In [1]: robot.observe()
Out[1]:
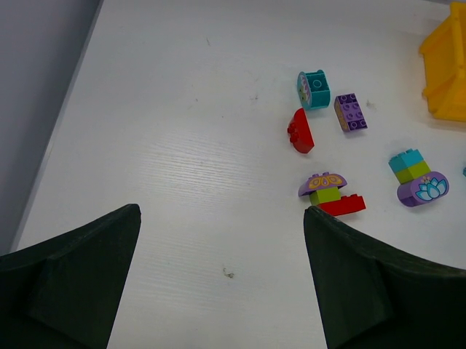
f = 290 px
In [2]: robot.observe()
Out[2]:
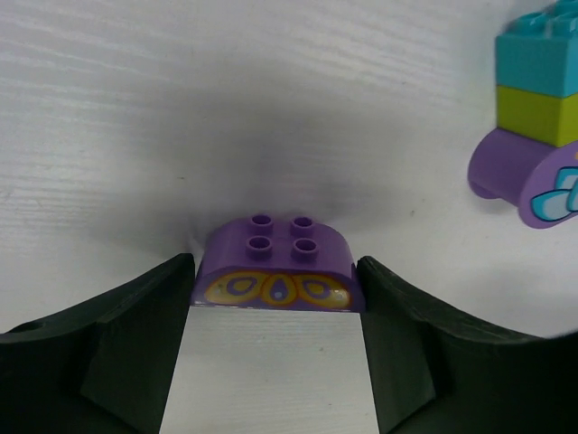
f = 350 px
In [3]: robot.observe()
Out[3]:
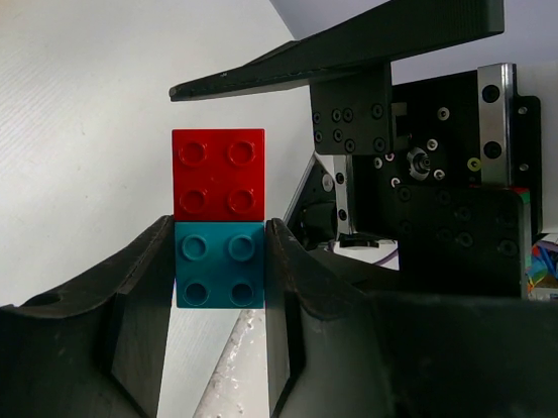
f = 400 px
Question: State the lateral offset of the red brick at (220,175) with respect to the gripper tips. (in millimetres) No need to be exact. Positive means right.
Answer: +2

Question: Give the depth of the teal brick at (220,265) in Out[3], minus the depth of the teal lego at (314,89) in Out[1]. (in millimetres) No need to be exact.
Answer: -294

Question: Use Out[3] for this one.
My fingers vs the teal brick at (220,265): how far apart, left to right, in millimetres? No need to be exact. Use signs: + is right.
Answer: +2

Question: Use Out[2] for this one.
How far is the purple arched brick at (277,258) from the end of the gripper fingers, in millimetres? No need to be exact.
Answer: 28

